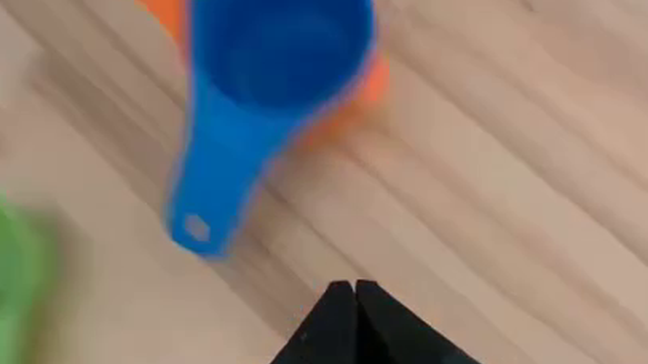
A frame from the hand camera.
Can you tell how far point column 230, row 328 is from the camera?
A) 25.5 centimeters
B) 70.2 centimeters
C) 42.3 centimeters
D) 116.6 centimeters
A
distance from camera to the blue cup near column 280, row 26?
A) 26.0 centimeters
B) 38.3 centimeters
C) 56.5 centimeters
A
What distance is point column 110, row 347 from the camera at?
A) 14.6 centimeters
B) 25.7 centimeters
B
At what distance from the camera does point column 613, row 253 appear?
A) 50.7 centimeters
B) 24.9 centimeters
B
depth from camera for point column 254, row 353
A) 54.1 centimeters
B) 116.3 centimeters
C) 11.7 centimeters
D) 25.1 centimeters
D
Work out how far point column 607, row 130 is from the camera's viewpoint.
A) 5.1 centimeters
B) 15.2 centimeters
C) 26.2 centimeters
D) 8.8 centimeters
C
